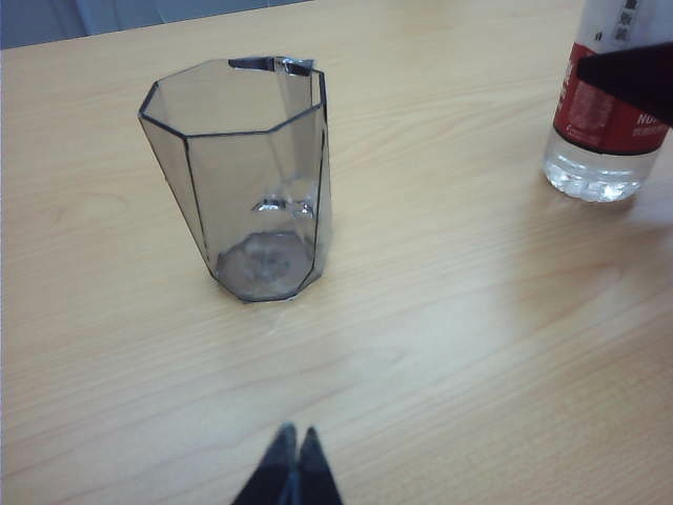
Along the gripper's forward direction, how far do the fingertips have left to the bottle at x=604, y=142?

0.212 meters

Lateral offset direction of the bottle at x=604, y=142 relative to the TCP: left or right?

right

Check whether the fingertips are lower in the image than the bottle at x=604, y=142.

yes

